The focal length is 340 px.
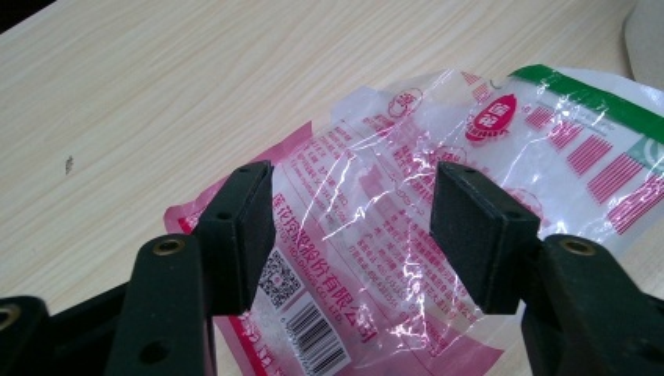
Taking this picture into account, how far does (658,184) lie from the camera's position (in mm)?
132

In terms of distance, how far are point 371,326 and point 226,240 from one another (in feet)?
0.32

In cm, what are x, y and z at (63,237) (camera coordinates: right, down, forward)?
(-17.8, 3.2, 22.3)

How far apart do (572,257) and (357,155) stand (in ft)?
0.39

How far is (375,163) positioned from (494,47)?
5.29 inches

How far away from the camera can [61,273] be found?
21.2 centimetres

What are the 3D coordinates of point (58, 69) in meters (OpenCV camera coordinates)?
(-0.244, -0.106, 0.300)

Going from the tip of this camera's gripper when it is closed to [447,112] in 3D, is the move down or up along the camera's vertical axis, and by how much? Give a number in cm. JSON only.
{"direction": "up", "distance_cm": 4.2}

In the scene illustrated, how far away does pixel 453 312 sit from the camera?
142 mm

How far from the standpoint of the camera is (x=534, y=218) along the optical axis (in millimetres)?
74

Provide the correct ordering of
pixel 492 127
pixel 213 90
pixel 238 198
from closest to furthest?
1. pixel 238 198
2. pixel 492 127
3. pixel 213 90

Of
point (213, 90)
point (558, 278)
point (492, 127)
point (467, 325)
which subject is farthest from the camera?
point (213, 90)

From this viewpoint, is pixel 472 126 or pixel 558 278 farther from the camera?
pixel 472 126

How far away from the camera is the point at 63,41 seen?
318mm

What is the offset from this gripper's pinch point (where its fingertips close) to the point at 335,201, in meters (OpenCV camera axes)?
(-0.008, 0.004, 0.058)

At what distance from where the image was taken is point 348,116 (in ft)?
0.64

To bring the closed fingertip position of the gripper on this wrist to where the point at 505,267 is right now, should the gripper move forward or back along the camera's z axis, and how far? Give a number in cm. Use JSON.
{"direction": "back", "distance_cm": 3.5}

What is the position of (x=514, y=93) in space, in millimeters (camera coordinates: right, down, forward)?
(91, -47, 168)

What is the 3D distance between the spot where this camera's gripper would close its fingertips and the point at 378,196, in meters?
0.06

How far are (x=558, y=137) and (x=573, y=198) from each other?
2.9cm

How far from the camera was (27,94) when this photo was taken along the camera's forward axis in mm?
293

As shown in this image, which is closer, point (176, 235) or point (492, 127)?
point (176, 235)

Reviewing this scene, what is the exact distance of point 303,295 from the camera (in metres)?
0.16

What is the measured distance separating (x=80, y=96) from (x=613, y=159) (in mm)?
359

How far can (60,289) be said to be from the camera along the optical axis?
0.21 m

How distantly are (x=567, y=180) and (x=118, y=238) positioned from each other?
9.82 inches

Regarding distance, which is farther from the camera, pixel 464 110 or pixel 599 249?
pixel 464 110
